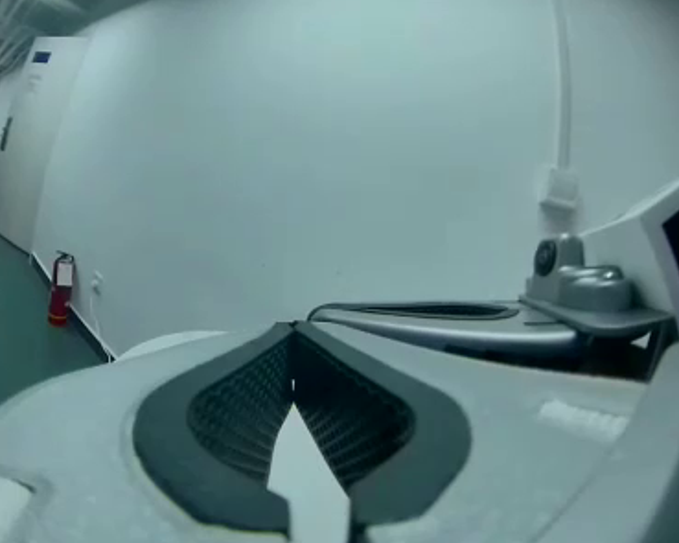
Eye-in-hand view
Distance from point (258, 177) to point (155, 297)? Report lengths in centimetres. Approx. 71.5 centimeters.
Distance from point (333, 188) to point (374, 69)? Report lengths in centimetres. Approx. 40.4 centimeters.
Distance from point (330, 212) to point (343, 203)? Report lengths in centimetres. Approx. 4.8 centimeters.
